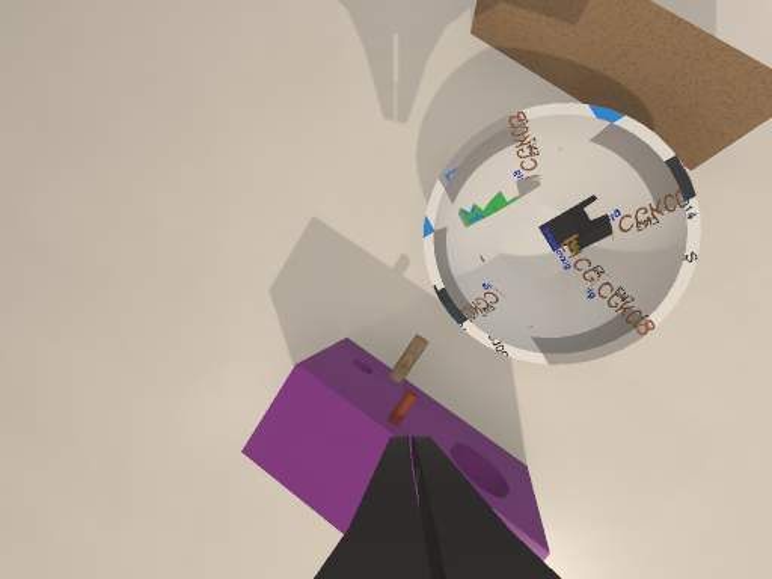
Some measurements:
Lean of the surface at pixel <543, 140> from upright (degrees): 31
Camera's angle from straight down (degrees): 13
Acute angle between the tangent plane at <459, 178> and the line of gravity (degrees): 22
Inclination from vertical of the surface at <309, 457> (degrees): 90
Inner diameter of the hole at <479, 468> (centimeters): 3.3
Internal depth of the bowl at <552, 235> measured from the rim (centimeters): 4.4
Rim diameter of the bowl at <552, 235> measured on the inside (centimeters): 10.2
